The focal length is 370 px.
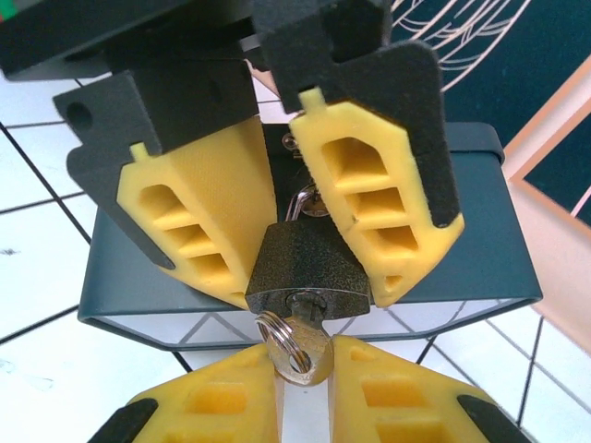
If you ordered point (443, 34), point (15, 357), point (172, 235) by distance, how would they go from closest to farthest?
point (172, 235)
point (15, 357)
point (443, 34)

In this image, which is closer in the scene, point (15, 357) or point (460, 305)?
point (460, 305)

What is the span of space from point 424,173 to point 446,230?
17 millimetres

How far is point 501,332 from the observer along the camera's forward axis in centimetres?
41.4

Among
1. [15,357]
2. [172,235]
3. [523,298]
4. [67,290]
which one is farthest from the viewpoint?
[67,290]

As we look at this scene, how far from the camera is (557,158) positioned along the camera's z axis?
0.445m

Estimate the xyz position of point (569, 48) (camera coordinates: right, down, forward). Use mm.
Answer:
(311, -201, 410)

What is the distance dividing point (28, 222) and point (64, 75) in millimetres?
251

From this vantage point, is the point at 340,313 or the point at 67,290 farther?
the point at 67,290

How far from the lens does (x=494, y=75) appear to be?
45.9cm

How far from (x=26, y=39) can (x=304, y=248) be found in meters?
0.072

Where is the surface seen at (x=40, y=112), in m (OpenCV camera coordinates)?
(-0.254, -0.113, 0.359)

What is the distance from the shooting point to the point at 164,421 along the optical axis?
2.28 inches

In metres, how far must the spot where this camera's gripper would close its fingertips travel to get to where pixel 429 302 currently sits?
0.053

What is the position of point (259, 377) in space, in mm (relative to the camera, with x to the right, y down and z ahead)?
(-7, 30, 71)

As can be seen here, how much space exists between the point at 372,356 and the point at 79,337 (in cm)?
22.0

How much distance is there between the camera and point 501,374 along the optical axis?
1.193 feet

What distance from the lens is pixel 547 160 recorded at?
1.482ft

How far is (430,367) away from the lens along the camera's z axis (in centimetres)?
33.3

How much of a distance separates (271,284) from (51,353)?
0.198 metres

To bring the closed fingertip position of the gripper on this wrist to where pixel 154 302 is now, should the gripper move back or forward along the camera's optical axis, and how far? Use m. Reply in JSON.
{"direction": "forward", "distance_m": 0.028}

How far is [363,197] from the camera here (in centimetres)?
7.7

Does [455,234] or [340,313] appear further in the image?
[340,313]

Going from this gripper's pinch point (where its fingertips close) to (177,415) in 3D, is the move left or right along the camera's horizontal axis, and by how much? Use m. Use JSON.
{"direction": "left", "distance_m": 0.021}

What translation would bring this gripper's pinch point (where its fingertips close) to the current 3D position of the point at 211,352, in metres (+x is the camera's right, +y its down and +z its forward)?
(-0.061, 0.056, 0.165)

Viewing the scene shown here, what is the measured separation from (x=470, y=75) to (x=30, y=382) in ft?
1.796

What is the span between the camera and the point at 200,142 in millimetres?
85
